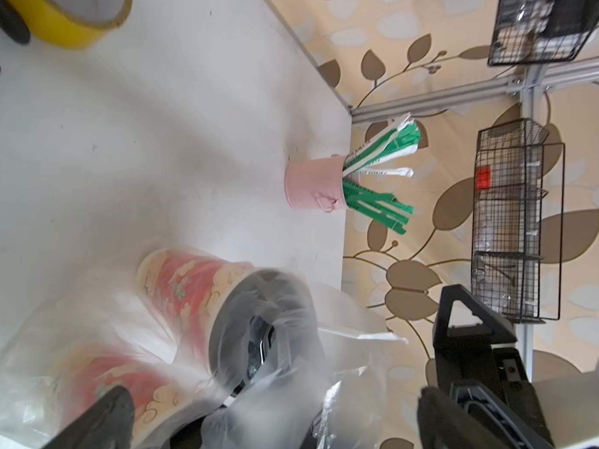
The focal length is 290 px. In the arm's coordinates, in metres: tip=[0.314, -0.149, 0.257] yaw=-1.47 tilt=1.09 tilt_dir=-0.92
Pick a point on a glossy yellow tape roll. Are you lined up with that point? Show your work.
Glossy yellow tape roll: at (54, 25)
Where the gripper would land if it went straight down: (12, 310)
Offset right in the picture: about 0.012 m
Offset up in the picture: about 0.202 m
Picture right, in the arm's axes = (cos(yaw), sin(yaw)) = (cos(-1.47), sin(-1.47)) = (0.101, -0.995)
Picture up, in the arm's axes = (-sin(yaw), cos(yaw)) = (0.995, 0.101)
Move = offset right * picture right + offset up * picture up = 0.012 * (0.101, -0.995) + 0.202 * (0.995, 0.101) = (0.202, 0.008) m
New position = tip + move = (0.314, -0.149) + (0.202, 0.008) = (0.516, -0.141) m
Distance to move = sqrt(0.202^2 + 0.008^2) = 0.202 m
Lined up (within 0.02 m)? 0.202 >= 0.02, so no
